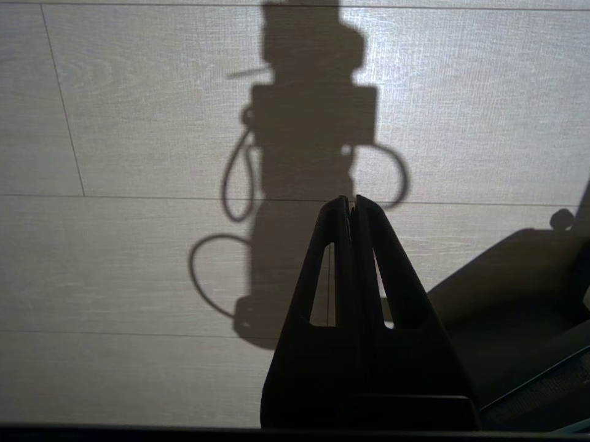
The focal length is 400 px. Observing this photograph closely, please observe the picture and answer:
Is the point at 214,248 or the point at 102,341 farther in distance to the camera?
the point at 102,341

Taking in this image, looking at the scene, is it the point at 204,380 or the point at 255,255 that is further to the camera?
the point at 204,380

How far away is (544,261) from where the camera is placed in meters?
0.459

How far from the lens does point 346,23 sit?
0.382 meters

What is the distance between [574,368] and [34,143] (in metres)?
0.558

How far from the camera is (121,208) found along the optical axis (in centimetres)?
47.6

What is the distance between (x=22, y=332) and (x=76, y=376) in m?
0.096

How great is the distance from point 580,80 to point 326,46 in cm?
25.7

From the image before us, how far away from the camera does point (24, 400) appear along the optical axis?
61.6 cm

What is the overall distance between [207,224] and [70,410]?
15.76 inches

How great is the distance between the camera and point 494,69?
1.268 ft

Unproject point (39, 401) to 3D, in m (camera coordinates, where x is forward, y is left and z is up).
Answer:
(0.615, 0.387, -0.275)

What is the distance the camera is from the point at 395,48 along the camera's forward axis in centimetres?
38.7

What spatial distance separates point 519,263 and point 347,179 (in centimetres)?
23.4

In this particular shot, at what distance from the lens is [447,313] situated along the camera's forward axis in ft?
1.631

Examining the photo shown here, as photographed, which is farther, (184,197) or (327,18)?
(184,197)

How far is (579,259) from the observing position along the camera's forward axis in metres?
0.446

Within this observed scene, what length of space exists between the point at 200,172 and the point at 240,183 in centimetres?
4.6

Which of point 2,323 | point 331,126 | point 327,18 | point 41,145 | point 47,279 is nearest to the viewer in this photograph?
point 327,18

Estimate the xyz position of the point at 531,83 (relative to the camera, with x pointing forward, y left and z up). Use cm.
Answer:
(38.8, -23.8, 13.9)

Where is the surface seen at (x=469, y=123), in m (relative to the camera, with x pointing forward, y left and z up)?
(0.408, -0.183, 0.102)

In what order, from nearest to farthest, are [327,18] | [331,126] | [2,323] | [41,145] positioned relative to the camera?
[327,18], [331,126], [41,145], [2,323]

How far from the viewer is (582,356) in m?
0.279
